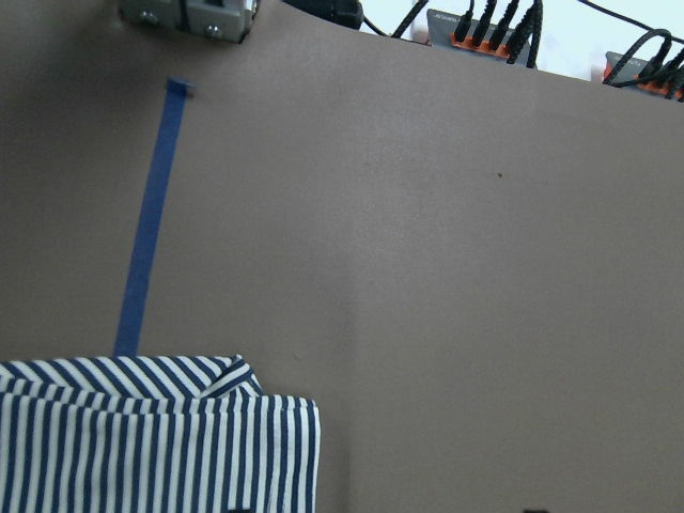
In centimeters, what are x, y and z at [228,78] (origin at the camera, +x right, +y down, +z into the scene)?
(-6.3, -9.7, 27.1)

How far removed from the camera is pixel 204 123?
26.2 cm

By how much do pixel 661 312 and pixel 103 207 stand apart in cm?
31.4

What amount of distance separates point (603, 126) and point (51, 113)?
32.1 cm

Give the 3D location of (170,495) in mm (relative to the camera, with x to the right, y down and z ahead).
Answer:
(-73, 101, 208)

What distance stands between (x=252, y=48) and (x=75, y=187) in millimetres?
121

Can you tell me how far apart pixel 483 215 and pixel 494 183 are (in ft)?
0.072

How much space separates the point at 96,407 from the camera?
0.205 meters

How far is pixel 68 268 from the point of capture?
0.230 meters

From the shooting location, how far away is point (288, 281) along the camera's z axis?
0.250 meters

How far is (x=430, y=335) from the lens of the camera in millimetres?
258

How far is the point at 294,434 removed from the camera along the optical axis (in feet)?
0.728

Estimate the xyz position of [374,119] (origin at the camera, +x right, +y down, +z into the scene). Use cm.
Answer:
(1.8, -7.8, 28.4)

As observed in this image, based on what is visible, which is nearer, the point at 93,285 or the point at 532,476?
the point at 93,285

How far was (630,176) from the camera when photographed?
31.2 centimetres

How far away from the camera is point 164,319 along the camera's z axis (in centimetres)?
23.4

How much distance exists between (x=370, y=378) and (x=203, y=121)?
160 millimetres

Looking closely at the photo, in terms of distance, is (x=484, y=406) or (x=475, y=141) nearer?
(x=484, y=406)

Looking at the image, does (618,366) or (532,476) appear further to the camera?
(618,366)

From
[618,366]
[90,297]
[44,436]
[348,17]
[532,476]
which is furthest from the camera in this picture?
[348,17]

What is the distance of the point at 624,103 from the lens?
1.072ft

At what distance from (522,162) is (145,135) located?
213mm

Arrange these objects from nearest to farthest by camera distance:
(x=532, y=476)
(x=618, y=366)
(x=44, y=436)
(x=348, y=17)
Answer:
(x=44, y=436) < (x=532, y=476) < (x=618, y=366) < (x=348, y=17)
